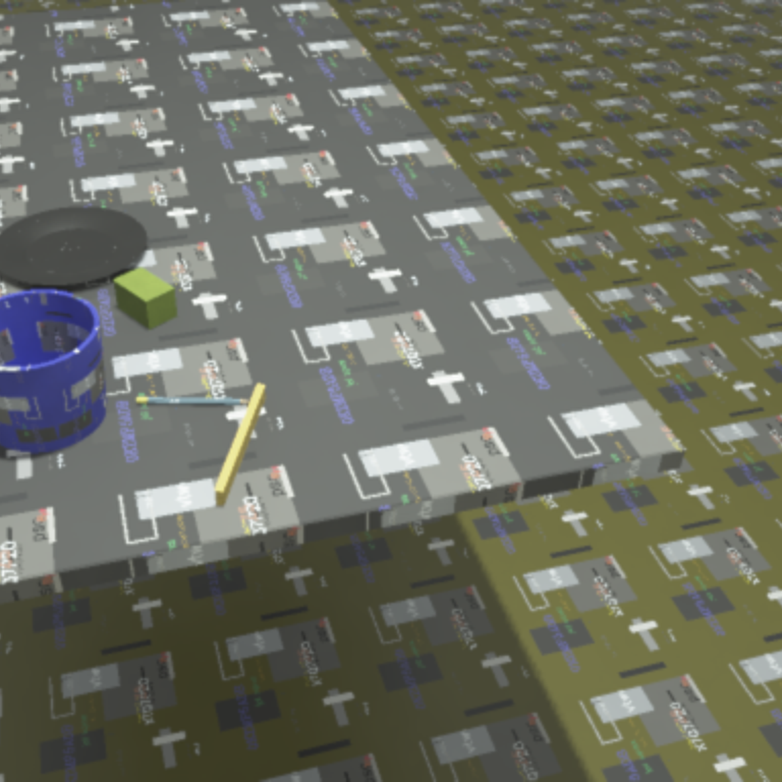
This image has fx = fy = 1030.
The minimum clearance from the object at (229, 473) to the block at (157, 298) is 19cm.
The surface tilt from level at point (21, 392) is 87°.
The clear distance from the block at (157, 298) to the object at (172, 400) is 13cm.
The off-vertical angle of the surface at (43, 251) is 90°.
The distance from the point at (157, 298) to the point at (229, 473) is 30cm.
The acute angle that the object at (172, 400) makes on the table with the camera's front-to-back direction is 87°.
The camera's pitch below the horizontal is 39°.
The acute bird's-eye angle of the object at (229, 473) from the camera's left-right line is 82°.
